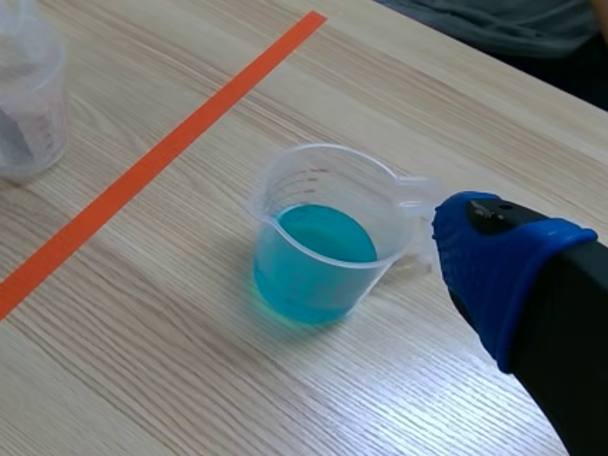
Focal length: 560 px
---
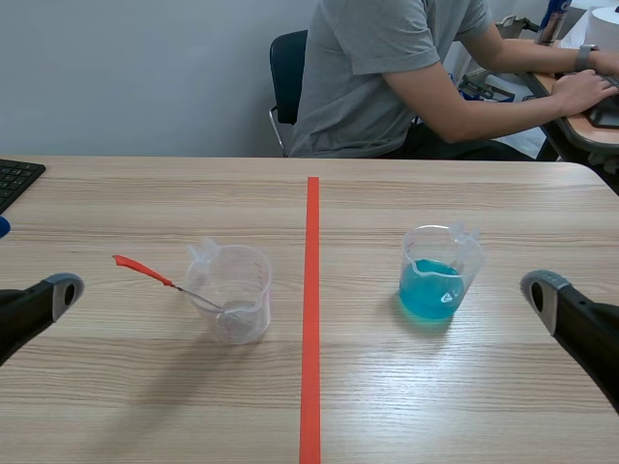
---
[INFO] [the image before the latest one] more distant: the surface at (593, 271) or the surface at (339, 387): The surface at (339, 387).
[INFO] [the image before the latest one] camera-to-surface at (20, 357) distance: 33 cm.
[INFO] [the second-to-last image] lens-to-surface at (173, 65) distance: 48 cm.
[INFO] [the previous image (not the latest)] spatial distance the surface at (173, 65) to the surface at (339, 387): 31 cm.
